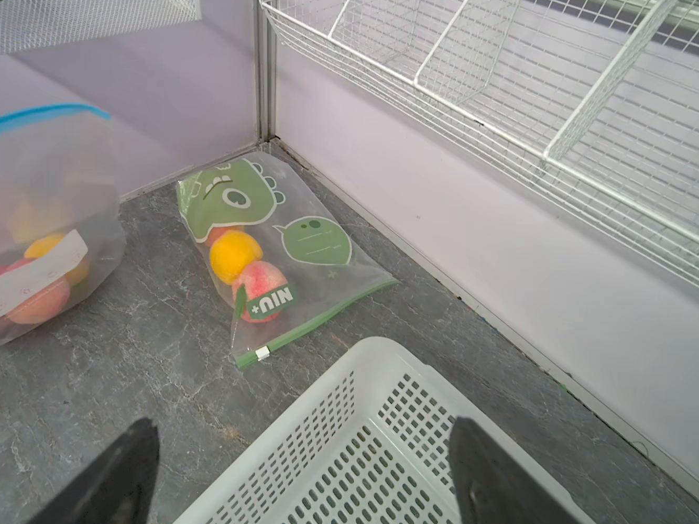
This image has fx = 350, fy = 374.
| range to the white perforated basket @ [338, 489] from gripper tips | 33.2 cm. |
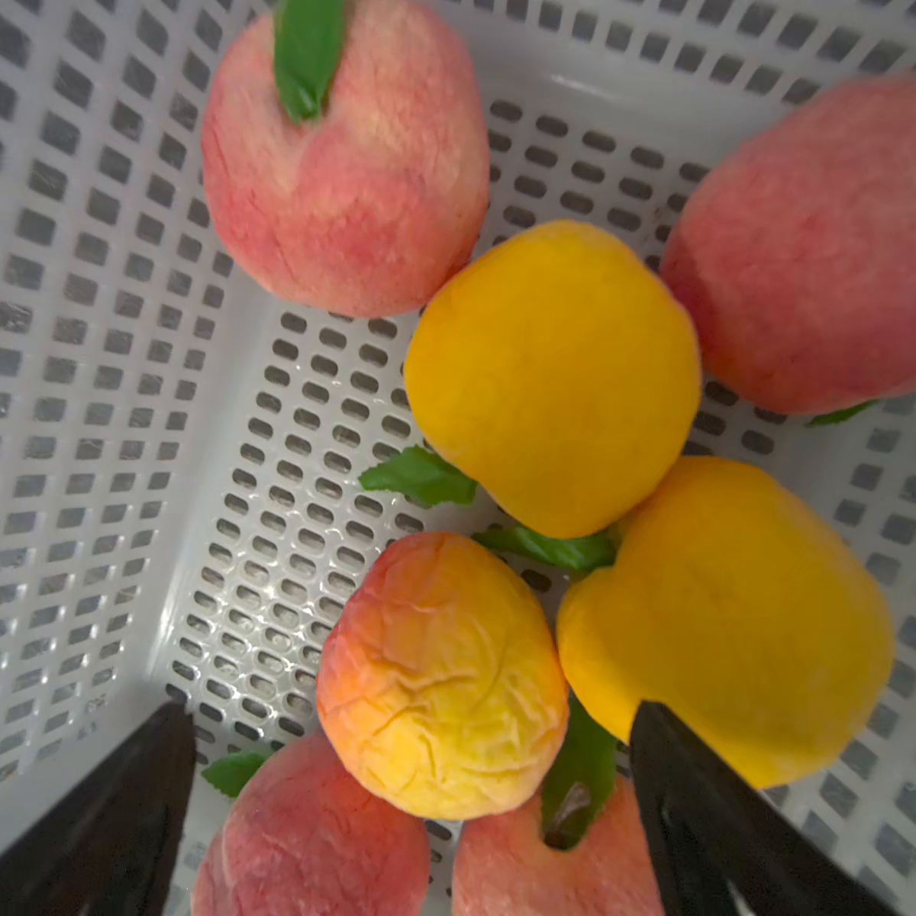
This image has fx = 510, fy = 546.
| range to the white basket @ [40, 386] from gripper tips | 12.1 cm. |
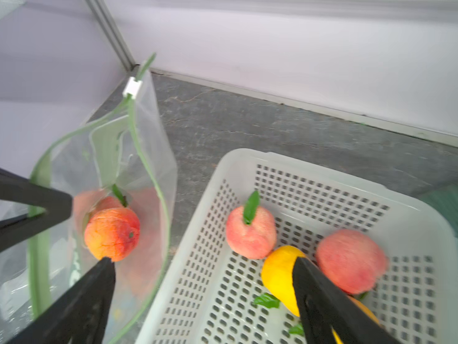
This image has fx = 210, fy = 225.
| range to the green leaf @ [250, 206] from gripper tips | 22.3 cm. |
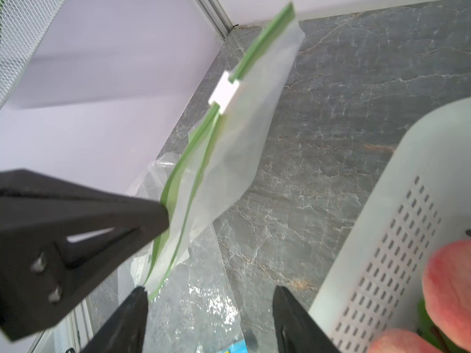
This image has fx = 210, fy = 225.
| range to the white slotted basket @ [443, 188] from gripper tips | 18.2 cm. |
